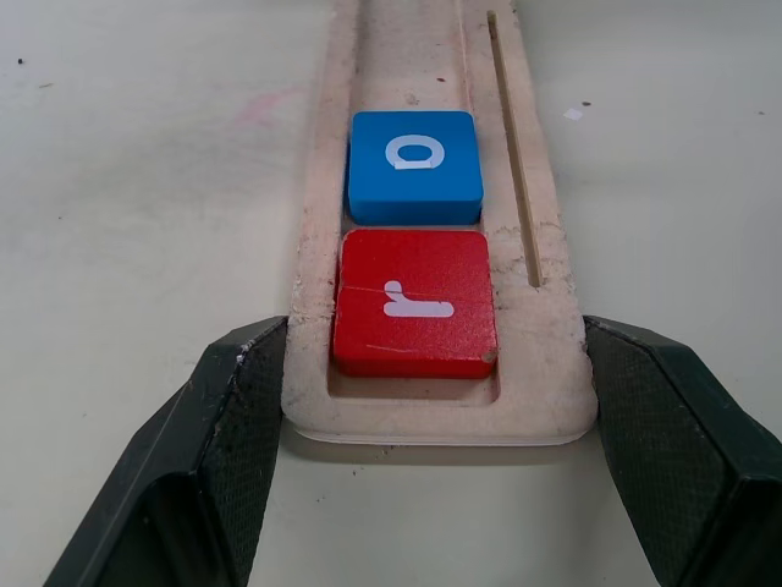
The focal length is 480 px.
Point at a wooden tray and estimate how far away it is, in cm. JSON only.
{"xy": [424, 54], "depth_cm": 13.4}
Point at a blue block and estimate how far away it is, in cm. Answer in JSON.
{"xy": [413, 171], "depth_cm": 10.4}
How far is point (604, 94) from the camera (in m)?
0.131
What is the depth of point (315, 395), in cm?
8.9
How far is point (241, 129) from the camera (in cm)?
12.3
